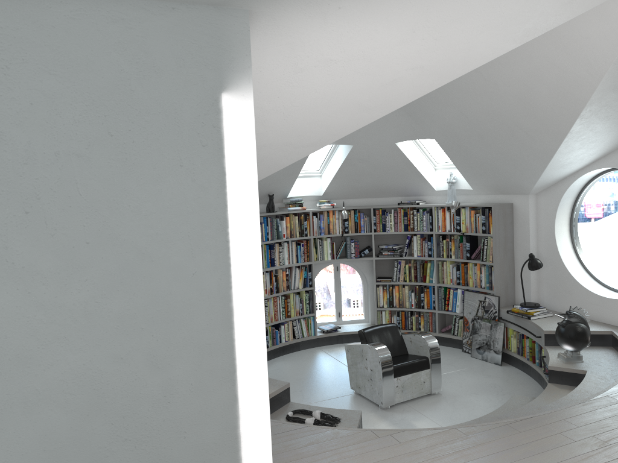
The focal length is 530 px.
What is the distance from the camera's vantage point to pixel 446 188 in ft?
25.4

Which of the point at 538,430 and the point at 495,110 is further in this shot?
the point at 495,110

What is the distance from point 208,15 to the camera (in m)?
2.53

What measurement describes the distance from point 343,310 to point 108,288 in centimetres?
3316

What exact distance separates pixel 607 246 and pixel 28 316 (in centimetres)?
2578

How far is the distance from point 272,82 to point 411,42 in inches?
33.8

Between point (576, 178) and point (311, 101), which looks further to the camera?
point (576, 178)

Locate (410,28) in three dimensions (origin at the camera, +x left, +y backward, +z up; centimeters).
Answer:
(-57, -302, 106)

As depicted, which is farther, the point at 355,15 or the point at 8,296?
the point at 355,15

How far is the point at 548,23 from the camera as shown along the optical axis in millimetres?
3254

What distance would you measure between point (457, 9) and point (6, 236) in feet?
8.25

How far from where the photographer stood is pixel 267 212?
7.59 m

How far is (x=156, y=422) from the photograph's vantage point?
2507 millimetres

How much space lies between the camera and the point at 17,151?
2238mm

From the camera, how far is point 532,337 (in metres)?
6.32

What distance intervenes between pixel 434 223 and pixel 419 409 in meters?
2.87

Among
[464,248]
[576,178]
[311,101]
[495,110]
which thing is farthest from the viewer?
[464,248]

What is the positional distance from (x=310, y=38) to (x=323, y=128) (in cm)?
109

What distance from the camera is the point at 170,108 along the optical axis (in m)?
2.48

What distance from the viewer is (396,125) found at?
669 centimetres

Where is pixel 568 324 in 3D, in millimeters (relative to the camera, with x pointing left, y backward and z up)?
(-2604, -5361, -1089)

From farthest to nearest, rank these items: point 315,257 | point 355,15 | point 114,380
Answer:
point 315,257
point 355,15
point 114,380

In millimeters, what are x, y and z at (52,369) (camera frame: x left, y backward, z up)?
(1114, -2321, -668)
